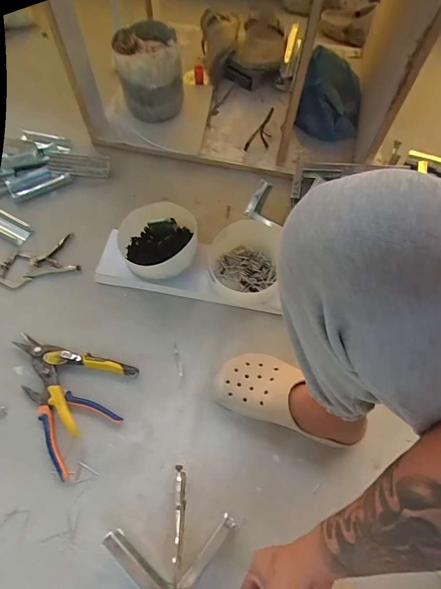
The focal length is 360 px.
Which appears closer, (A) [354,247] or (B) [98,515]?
(A) [354,247]

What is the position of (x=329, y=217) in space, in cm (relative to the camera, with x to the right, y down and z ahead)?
(6.9, -4.9, 22.7)

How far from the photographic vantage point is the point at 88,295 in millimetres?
719

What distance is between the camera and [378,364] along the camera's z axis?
25.3 centimetres

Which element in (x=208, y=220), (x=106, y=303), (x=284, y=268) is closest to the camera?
(x=284, y=268)

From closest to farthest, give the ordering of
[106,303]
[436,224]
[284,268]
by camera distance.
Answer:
[436,224]
[284,268]
[106,303]

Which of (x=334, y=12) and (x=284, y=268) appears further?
(x=334, y=12)

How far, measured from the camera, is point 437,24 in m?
0.529

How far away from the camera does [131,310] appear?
708 millimetres

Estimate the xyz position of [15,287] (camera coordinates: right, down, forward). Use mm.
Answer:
(-415, -14, 722)

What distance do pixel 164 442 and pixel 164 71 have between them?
79.4 cm

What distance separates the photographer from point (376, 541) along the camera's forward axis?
30.6cm

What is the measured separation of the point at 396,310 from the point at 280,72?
0.949 meters

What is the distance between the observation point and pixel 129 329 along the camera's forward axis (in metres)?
0.684

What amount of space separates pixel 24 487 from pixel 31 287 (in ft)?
1.182

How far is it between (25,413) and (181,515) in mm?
325

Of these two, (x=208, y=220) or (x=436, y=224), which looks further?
(x=208, y=220)

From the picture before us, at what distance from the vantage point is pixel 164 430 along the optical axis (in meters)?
0.619

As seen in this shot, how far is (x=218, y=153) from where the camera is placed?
0.891 meters

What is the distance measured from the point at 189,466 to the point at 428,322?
495 millimetres

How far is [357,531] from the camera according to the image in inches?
12.68

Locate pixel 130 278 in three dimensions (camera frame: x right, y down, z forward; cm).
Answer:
(-18.6, -3.3, 73.3)

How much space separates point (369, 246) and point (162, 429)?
0.521 m
